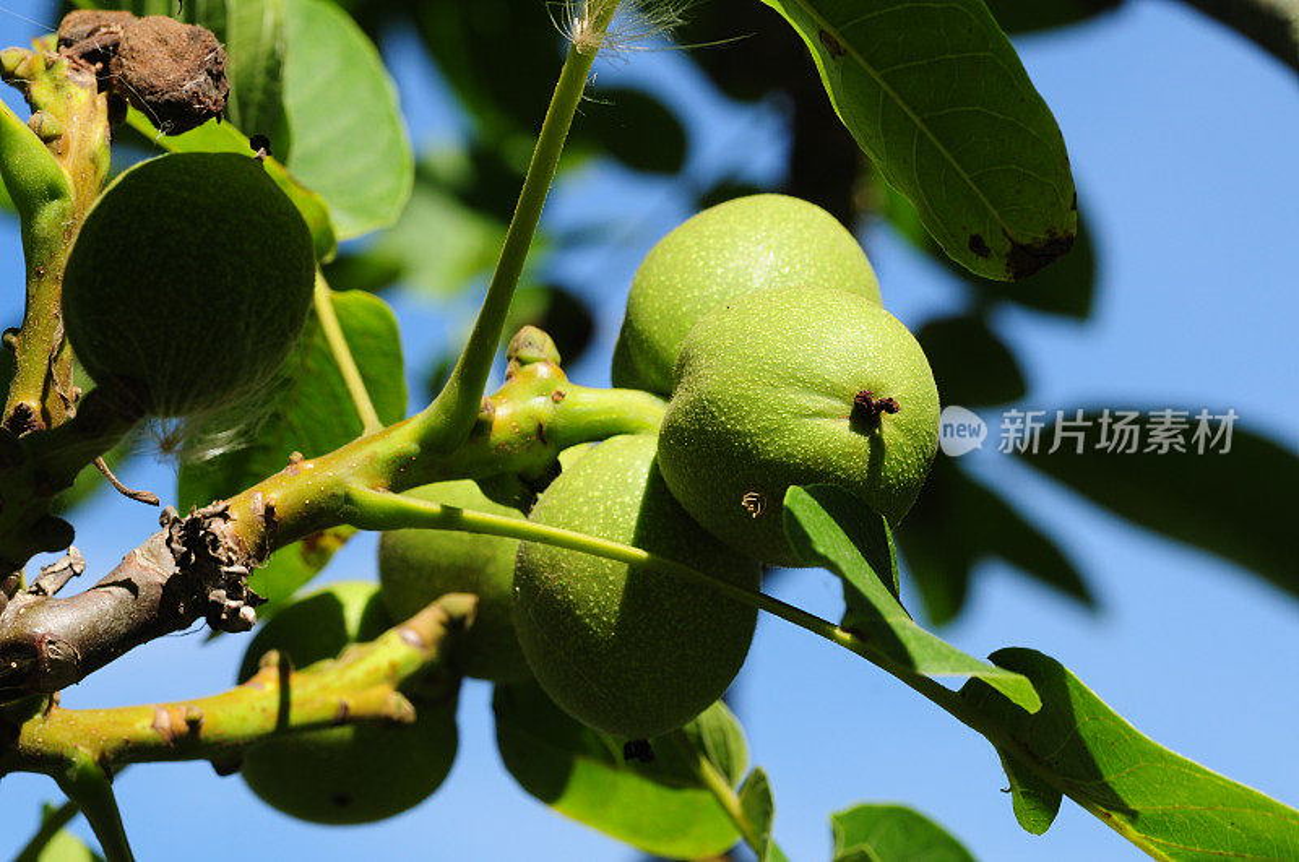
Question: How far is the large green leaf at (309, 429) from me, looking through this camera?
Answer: 387 millimeters

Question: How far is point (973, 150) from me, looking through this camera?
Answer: 302 millimeters

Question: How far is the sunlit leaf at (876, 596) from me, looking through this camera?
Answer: 267 millimeters

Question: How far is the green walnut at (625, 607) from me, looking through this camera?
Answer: 310 millimeters

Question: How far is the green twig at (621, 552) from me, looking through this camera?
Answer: 301 millimeters

